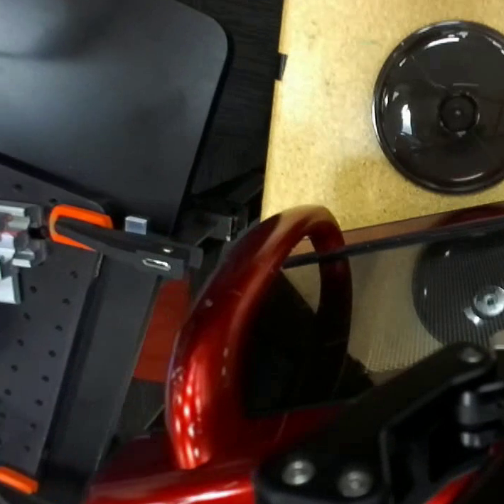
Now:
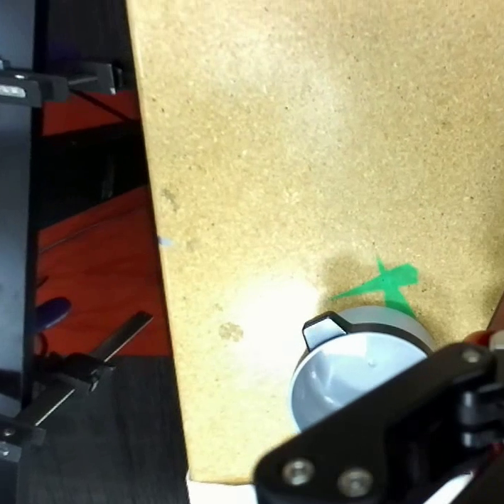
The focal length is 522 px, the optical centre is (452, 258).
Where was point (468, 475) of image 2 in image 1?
moved
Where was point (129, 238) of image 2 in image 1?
hidden
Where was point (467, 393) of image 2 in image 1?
on the gripper
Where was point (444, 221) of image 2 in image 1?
hidden
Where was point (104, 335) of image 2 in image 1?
hidden
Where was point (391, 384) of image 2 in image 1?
on the gripper
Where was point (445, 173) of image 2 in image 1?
out of view
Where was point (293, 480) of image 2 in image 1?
on the gripper
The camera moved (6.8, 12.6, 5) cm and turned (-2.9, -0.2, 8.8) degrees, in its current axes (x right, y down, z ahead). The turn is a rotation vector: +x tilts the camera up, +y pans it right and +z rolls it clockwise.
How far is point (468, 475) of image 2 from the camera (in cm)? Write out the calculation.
In image 1: it moved, so can't triangulate
Depth by eye ≈ 11.9 cm
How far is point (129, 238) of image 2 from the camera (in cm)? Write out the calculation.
In image 1: hidden, so can't triangulate
Depth by eye ≈ 118.9 cm
